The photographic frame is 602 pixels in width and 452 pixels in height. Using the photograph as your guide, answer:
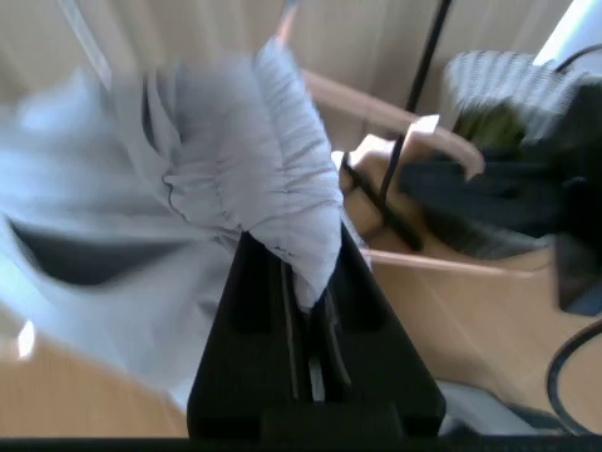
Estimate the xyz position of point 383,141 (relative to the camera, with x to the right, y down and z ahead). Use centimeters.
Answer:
(27.9, -29.5, 146.1)

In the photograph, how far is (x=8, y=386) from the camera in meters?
1.135

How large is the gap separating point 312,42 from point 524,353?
0.990m

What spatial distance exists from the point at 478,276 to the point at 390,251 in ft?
0.867

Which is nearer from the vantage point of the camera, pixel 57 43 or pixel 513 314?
pixel 57 43

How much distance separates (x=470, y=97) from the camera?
3.841 ft

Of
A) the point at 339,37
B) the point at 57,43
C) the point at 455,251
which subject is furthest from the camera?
the point at 455,251

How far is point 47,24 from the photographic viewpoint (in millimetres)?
540

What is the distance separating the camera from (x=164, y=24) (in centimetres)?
68.5

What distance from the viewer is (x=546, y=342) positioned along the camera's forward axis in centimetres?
120.0

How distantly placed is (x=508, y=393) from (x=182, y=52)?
44.83 inches

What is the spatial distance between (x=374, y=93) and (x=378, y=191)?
0.334 metres

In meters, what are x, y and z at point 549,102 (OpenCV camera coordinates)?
(0.645, -0.323, 1.137)

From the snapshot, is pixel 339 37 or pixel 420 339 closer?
pixel 339 37

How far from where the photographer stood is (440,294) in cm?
126.2

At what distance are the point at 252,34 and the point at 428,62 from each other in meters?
0.365

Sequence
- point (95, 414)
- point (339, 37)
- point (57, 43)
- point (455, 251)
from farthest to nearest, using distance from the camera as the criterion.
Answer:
point (455, 251), point (95, 414), point (339, 37), point (57, 43)

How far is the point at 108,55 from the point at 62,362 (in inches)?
38.35

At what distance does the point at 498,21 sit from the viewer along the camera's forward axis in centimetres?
121.7

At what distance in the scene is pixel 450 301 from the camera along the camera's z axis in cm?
125.2

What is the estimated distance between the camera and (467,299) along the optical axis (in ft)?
4.119

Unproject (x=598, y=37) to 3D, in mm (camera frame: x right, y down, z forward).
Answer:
(929, -594, 1386)

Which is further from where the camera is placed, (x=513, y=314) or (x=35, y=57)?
(x=513, y=314)
